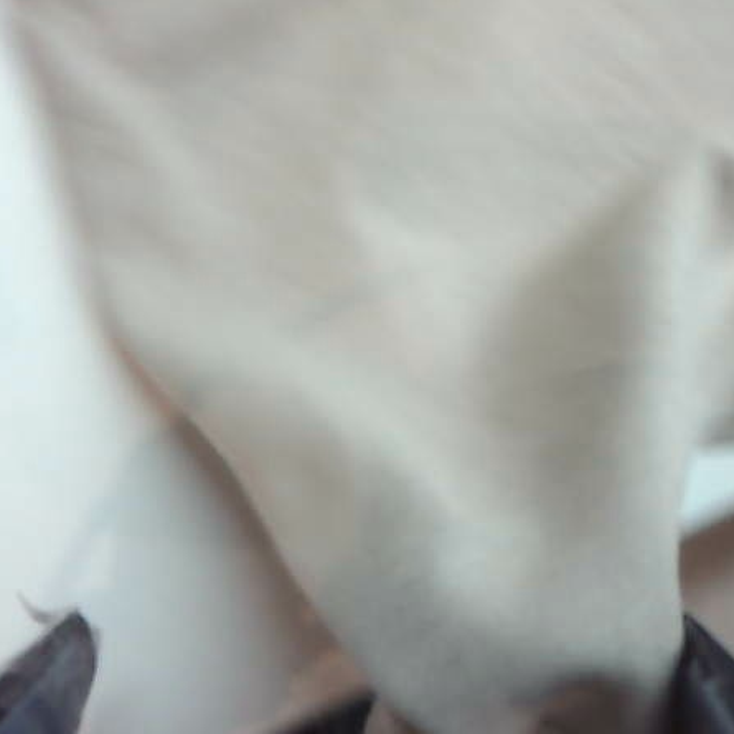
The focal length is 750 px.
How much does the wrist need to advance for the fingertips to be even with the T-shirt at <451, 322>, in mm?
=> 105 millimetres.
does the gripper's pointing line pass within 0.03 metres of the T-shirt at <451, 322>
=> Yes.
